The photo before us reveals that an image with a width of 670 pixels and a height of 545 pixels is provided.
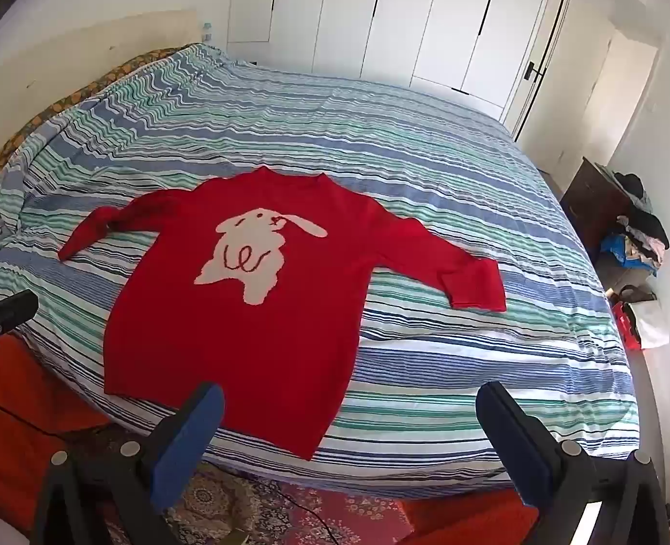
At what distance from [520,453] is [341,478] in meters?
0.261

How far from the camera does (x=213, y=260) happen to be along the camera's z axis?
1.403ft

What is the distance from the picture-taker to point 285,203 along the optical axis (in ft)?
1.809

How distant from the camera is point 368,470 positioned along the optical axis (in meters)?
0.262

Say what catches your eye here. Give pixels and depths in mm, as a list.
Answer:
- bed cover (441, 168): 744 mm
- dark cabinet (591, 197): 1320 mm
- small red sweater (247, 333): 349 mm

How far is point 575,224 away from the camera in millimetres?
1483

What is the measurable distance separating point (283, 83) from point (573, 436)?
1.625 meters

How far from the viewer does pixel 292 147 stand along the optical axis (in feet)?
2.365

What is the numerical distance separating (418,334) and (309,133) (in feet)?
2.174

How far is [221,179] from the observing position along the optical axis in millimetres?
588

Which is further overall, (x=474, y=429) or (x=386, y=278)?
(x=386, y=278)

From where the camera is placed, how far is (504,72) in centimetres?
170.0

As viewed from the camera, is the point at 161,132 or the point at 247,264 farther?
the point at 161,132

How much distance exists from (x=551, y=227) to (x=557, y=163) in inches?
106.71

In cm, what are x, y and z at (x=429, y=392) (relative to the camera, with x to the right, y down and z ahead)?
(11.3, 14.1, 32.1)

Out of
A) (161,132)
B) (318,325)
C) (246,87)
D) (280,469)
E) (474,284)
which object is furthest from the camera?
(246,87)

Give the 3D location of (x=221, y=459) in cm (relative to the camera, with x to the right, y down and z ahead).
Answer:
(-13.2, 20.9, 27.2)

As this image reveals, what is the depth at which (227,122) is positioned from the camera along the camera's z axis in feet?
2.723
